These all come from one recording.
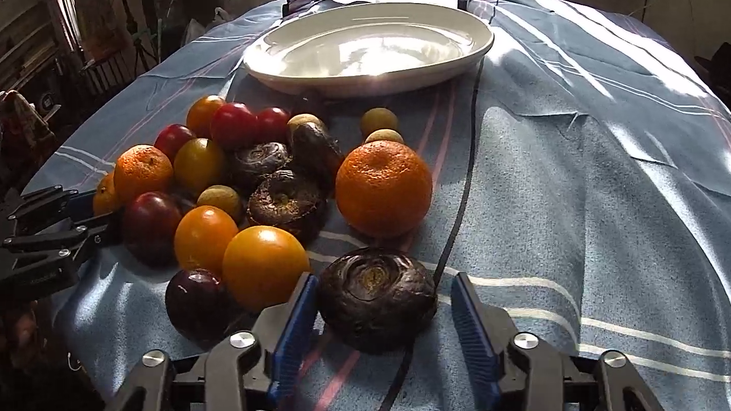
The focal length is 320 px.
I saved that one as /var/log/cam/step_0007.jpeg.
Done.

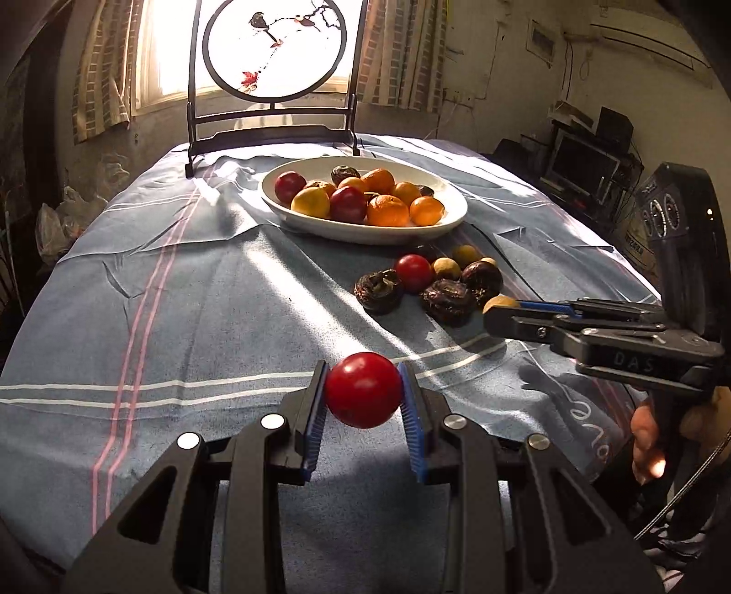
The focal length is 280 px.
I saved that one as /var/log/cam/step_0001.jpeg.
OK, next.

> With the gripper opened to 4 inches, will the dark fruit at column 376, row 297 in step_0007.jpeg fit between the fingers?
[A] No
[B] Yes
B
